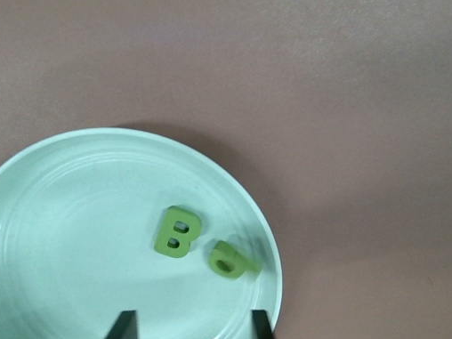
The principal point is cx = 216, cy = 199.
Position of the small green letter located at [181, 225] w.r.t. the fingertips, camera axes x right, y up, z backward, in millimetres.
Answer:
-11, 44, -53
